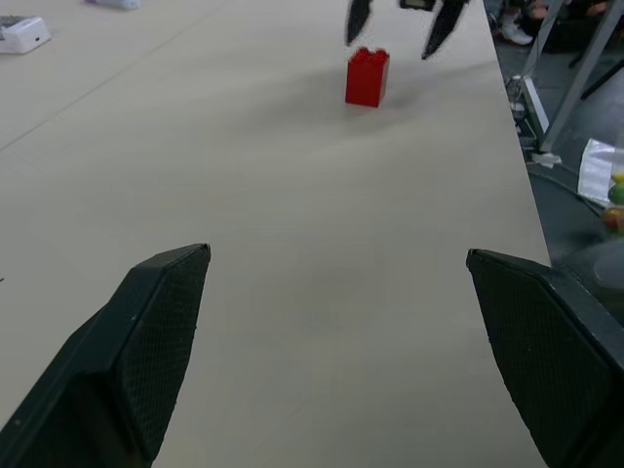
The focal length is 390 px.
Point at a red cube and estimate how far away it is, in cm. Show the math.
Location: (367, 73)
Edge pixels: (364, 104), (370, 51)
Span in pixels = √((370 − 364)² + (104 − 51)²) = 53 px
Real span ≈ 4.4 cm
Depth = focal length × real span ÷ span in pixels = 390 × 4.4 ÷ 53 = 32.4 cm
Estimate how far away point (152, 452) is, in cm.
6.6
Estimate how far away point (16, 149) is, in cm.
31.7
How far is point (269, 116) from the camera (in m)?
0.334
